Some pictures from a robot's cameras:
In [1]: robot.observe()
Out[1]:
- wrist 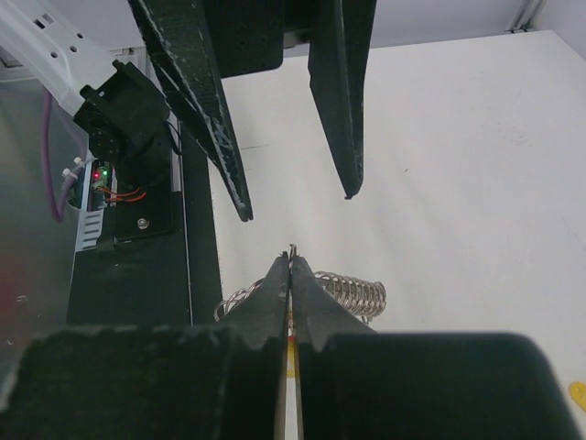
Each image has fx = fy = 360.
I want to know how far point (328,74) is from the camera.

5.8 inches

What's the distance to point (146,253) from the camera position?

16.4 inches

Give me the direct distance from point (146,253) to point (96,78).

7.5 inches

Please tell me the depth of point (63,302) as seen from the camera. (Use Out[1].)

15.2 inches

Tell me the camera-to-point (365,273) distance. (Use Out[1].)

16.3 inches

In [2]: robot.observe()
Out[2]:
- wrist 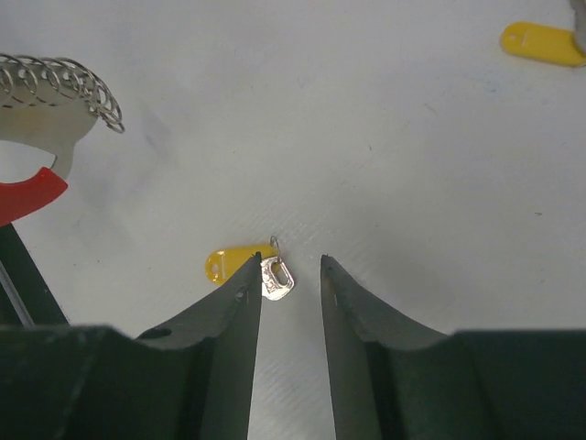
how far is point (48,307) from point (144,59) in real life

7.5 inches

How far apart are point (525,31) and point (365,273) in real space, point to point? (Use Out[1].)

27.6 inches

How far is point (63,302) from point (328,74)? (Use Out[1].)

15.3 inches

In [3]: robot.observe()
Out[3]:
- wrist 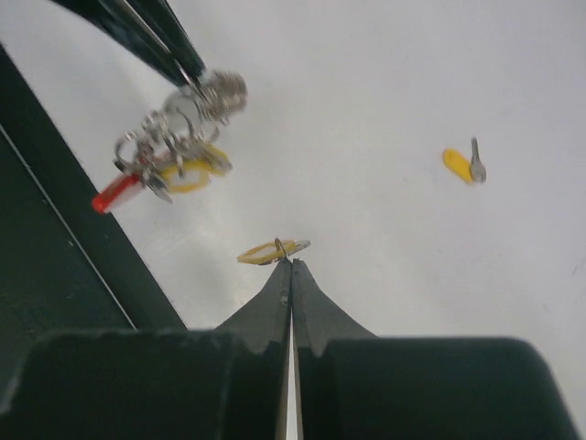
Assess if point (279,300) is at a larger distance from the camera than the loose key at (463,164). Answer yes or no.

no

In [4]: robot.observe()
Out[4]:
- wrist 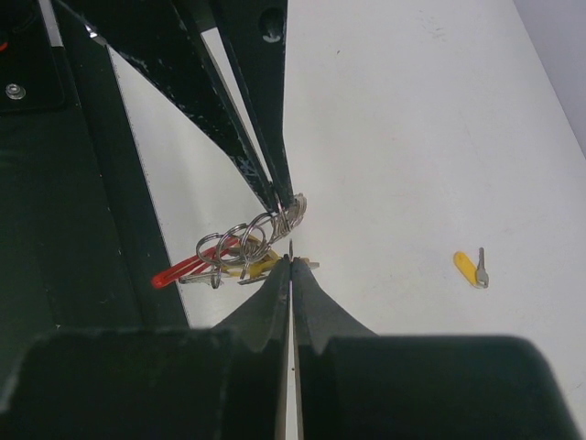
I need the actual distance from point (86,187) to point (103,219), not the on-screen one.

1.3 inches

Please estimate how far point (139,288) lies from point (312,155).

9.0 inches

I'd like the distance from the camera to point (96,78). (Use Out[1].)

13.6 inches

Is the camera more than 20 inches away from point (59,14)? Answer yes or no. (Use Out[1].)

no

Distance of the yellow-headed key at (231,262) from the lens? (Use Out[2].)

8.4 inches

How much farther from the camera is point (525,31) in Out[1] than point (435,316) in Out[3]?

14.5 inches

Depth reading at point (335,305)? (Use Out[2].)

4.1 inches

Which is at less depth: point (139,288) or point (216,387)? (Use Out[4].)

point (216,387)

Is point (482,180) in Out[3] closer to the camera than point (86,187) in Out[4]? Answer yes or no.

no

